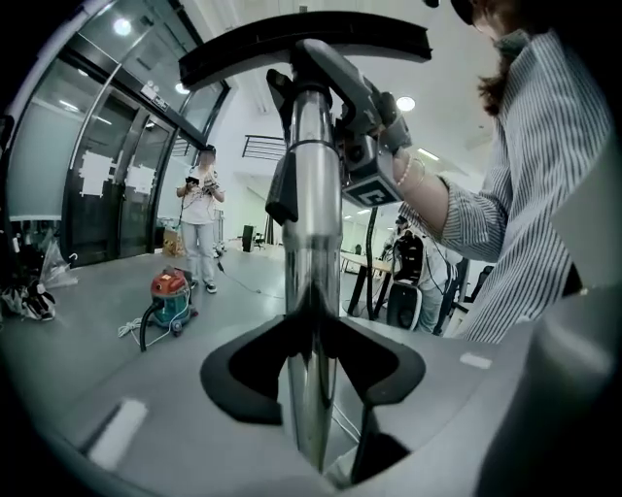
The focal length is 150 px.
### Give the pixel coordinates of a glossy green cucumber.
I can't answer that: there isn't a glossy green cucumber in the photo.

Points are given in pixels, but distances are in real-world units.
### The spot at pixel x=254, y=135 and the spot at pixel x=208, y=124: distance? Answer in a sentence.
The segment joining the spot at pixel x=254, y=135 and the spot at pixel x=208, y=124 has a length of 1.56 m.

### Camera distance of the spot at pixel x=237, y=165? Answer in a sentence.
In this image, the depth of the spot at pixel x=237, y=165 is roughly 4.02 m.

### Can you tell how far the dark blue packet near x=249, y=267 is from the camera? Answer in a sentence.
No dark blue packet in view, so I can't say.

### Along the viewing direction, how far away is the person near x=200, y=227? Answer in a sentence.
The z-distance from the camera to the person near x=200, y=227 is 1.48 m.

